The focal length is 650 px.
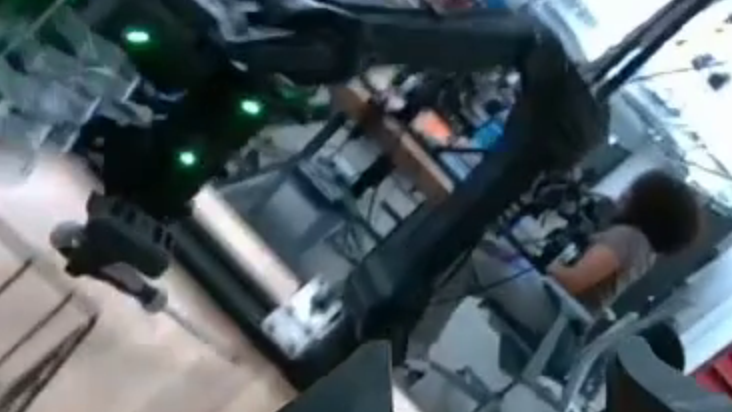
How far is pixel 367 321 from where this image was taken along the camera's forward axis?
25.16 inches

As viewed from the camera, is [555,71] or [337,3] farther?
[555,71]

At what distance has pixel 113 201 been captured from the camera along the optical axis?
43.3 cm

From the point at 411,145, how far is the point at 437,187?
0.159 m

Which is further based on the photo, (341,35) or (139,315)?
(139,315)

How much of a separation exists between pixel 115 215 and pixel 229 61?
123 mm

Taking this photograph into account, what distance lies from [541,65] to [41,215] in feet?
1.467

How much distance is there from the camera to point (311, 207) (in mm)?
3087

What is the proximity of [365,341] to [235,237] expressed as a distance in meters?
0.253

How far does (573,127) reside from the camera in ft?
1.778

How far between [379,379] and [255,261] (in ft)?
2.413

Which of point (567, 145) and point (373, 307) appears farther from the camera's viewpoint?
point (373, 307)

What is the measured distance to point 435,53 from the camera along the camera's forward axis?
19.26 inches

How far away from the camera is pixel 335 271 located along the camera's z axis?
283.5 centimetres

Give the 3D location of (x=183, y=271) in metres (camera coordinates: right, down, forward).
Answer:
(-0.187, 0.069, 0.694)

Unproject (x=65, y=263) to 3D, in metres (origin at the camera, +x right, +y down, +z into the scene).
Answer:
(-0.250, 0.049, 0.572)

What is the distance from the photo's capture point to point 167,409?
0.532 m

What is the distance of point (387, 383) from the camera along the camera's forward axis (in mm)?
89

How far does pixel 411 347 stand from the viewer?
654mm

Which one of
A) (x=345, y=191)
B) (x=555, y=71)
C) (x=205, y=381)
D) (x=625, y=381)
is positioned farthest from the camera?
(x=345, y=191)

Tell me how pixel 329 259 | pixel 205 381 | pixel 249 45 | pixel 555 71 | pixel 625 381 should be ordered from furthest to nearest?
1. pixel 329 259
2. pixel 205 381
3. pixel 555 71
4. pixel 249 45
5. pixel 625 381

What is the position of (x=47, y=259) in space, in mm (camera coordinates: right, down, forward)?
(-259, 45, 562)

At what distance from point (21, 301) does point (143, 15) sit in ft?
0.797
